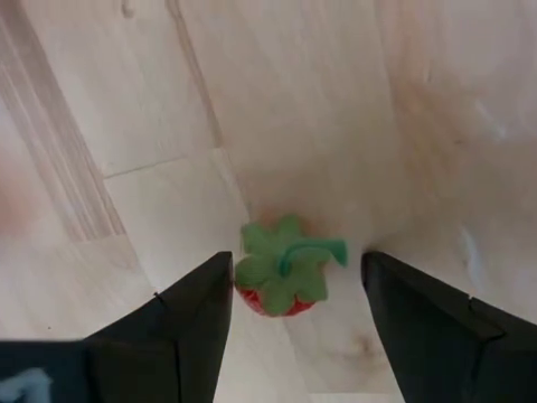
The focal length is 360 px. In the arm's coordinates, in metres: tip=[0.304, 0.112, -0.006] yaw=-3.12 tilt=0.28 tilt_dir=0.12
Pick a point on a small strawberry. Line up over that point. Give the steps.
Small strawberry: pixel (283, 279)
Spot straight below the gripper: (300, 265)
Offset right in the image ≈ -0.004 m
Offset up in the image ≈ -0.002 m
Image right, in the arm's axes = (cos(yaw), sin(yaw)) = (cos(-3.12), sin(-3.12)) = (-1.000, -0.022)
Image up, in the arm's axes = (-sin(yaw), cos(yaw)) = (0.022, -1.000)
Move = offset right × image right + offset up × image up = -0.004 × (-1.000, -0.022) + (-0.002) × (0.022, -1.000) = (0.004, 0.002) m
Goal = tip + move = (0.304, 0.112) + (0.004, 0.002) = (0.308, 0.114) m
Length of the move = √(0.004² + 0.002²) = 0.004 m
Already lined up (within 0.02 m)? 0.004 < 0.02, so yes
